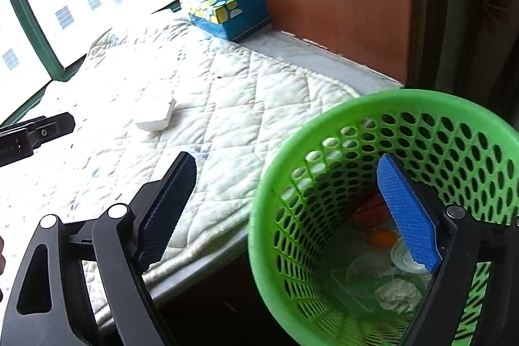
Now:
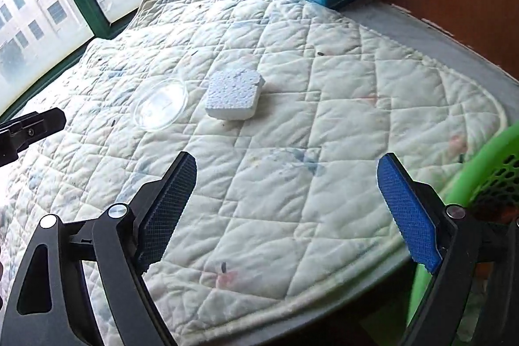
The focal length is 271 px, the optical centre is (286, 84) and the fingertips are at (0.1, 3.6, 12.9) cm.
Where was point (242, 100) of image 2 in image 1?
[159, 115]
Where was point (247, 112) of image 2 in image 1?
[162, 123]
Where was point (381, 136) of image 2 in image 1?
[254, 129]
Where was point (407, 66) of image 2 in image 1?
[280, 77]
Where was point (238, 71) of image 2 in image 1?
[157, 95]
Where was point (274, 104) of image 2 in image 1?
[183, 117]
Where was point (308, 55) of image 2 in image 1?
[210, 79]
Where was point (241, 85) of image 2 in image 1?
[159, 104]
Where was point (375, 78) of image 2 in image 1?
[255, 89]
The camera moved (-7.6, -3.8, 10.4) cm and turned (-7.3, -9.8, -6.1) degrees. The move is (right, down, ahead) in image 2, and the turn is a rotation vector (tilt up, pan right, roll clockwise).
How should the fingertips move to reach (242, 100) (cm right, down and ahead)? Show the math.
In image 1: (159, 115)
Lens distortion: large, but it has little effect on this depth
With the camera's turn undone = (159, 115) rotated by (7.3, 9.8, 6.1) degrees = (212, 69)
Parallax in y = 69 − 100 = -31 px
Pixels from centre = 69 − 84 = -15 px
Depth = (focal length × move down − pixels from centre × move ahead) / parallax = (271 × (-3.8) − (-15) × 10.4) / (-31) = (-1029.8 − (-156)) / (-31) = -873.8 / (-31) = 28.2 cm
Right of the camera = (x − centre x) × depth / focal length = (242 − 286) × 28.2 / 271 = -4.6 cm
Down from the camera = (y − centre y) × depth / focal length = (100 − 84) × 28.2 / 271 = 1.7 cm
Offset = (right, down, depth) − fingertips = (-4.6, 1.7, 28.2) − (0.1, 3.6, 12.9) = (-4.7, -1.9, 15.3) cm
Between the fingers? no
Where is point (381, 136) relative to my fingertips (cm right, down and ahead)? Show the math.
In image 1: (254, 129)
Lens distortion: too large to triangulate
Depth by eye ≈ 24.2 cm
Right of the camera ≈ 9.0 cm
Down from the camera ≈ 5.0 cm
Offset = (right, down, depth) − fingertips = (9.0, 5.0, 24.2) − (0.1, 3.6, 12.9) = (8.9, 1.4, 11.3) cm
Between the fingers? no
